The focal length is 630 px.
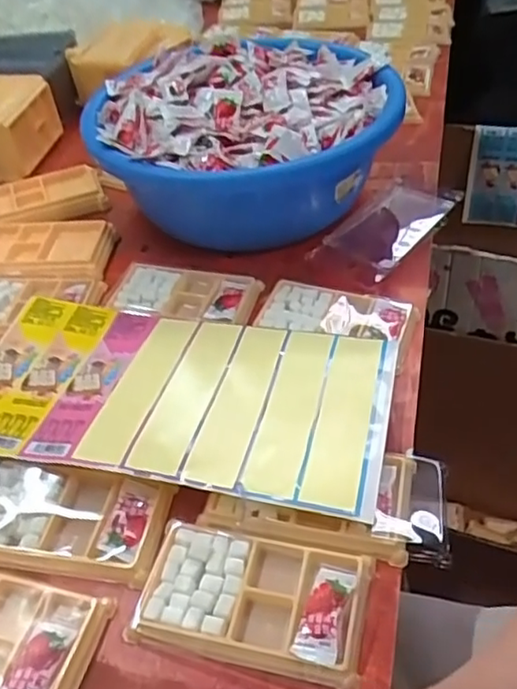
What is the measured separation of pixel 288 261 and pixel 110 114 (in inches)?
9.08

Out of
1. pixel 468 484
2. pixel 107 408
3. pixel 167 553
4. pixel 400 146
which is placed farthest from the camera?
pixel 468 484

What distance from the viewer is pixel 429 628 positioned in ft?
1.682

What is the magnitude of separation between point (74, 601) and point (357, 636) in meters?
0.173

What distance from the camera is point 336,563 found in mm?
398

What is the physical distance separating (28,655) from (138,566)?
0.254 ft

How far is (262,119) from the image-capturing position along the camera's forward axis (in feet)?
1.997

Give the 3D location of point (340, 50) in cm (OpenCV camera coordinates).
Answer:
(9.0, -32.5, 69.2)

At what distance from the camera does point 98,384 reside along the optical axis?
0.503 metres

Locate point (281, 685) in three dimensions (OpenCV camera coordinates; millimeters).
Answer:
(13, 192, 355)

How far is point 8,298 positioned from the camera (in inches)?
23.86

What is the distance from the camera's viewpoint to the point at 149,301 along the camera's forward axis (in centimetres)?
58.8

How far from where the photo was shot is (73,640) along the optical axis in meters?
0.372

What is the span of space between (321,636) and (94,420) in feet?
0.719

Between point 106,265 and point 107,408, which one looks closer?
point 107,408

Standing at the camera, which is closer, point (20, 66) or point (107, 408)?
point (107, 408)

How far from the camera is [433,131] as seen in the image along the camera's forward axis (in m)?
0.830

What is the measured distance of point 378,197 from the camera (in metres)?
0.707

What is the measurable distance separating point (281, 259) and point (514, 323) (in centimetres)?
40.4

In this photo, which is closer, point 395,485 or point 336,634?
point 336,634

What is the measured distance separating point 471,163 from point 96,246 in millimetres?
716

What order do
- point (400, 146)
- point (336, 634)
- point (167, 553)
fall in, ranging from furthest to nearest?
point (400, 146) > point (167, 553) > point (336, 634)

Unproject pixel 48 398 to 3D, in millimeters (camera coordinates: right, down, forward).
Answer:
(-164, 43, 497)
